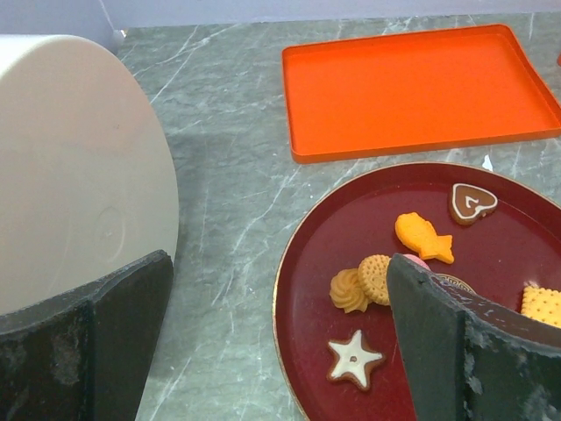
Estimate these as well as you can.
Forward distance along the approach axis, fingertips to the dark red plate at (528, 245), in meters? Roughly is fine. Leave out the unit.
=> 0.13
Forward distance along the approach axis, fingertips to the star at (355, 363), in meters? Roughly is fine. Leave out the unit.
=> 0.02
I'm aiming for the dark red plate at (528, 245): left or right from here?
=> right
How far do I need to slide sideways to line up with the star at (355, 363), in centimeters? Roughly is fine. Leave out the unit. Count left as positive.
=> -6
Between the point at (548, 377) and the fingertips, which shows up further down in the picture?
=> the point at (548, 377)
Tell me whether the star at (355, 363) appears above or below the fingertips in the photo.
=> below
